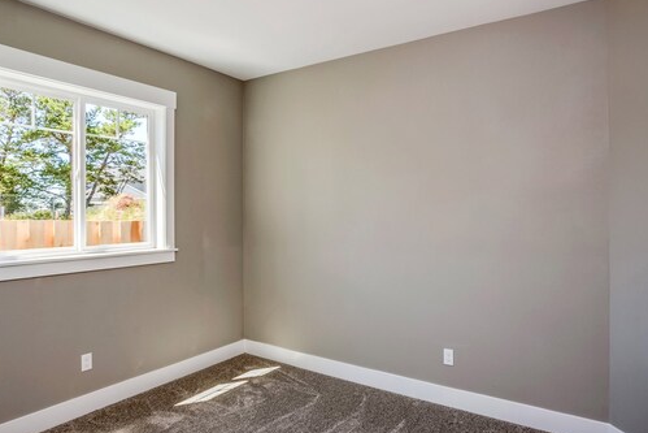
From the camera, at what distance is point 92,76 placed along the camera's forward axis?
285 centimetres

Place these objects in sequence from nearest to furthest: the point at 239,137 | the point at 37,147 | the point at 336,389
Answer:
the point at 37,147, the point at 336,389, the point at 239,137

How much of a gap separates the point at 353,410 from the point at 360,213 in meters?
1.47

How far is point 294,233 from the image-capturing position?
12.3 feet

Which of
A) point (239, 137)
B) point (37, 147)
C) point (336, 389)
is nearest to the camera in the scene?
point (37, 147)

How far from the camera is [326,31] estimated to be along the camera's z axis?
2930 mm

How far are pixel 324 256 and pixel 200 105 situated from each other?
1.72 metres

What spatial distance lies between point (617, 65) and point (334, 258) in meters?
2.31

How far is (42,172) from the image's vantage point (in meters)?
2.70

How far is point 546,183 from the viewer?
8.53 ft

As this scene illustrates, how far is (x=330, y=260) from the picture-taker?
3.54 meters

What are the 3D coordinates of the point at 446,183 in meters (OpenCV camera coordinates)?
(0.88, -0.23, 2.96)

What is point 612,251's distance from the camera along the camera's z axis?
2391 millimetres

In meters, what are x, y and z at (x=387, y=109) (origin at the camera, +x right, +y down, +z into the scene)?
(0.49, -0.83, 3.20)

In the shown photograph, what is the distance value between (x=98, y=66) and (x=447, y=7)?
94.3 inches

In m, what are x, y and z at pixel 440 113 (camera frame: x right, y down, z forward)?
(0.84, -0.74, 2.97)

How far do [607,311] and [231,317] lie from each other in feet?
9.92

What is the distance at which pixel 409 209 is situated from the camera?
3117mm

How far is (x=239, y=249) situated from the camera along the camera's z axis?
160 inches

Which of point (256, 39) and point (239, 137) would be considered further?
point (239, 137)

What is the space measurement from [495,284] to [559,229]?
1.74ft

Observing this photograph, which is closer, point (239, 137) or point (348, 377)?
point (348, 377)

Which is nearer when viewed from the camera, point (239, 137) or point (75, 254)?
point (75, 254)
